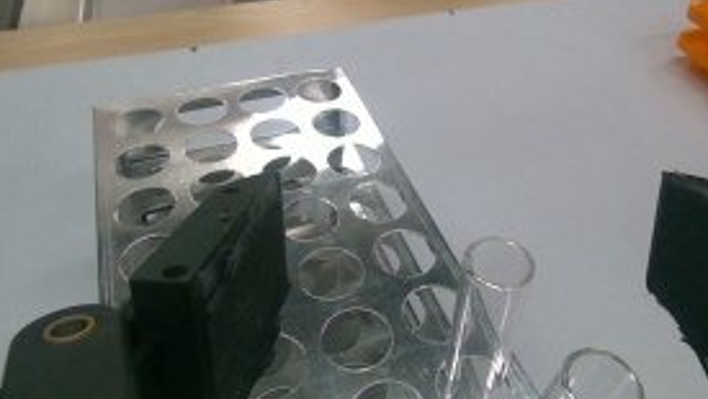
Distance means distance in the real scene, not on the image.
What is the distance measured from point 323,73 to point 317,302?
12.2 cm

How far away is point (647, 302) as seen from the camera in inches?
9.56

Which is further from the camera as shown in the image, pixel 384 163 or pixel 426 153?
pixel 426 153

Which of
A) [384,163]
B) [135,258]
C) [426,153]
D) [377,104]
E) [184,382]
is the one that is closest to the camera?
[184,382]

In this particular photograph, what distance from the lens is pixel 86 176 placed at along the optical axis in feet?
1.011

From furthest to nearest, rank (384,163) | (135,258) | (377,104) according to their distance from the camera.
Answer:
(377,104) → (384,163) → (135,258)

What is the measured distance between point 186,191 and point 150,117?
5.0 centimetres

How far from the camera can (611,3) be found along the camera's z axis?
0.463 m

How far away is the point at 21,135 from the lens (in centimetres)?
33.4

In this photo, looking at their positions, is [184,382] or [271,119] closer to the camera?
[184,382]

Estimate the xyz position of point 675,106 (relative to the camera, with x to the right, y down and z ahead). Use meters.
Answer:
(0.215, -0.062, 0.352)

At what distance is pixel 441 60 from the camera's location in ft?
1.284

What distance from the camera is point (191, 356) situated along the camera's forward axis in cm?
6.9

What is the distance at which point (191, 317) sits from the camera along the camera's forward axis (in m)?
0.067

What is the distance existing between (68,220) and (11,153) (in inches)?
2.71

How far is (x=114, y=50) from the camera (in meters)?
0.438

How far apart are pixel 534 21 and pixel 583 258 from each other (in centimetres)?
24.6

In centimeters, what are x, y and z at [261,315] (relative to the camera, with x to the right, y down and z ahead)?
(-1.4, 1.7, 8.6)

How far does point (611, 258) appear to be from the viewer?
0.261 metres

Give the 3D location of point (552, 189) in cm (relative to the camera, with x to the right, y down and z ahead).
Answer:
(10.9, -0.6, 29.7)

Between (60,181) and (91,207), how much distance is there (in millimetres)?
29

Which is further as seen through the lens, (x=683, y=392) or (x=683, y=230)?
(x=683, y=392)

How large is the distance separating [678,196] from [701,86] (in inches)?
13.77
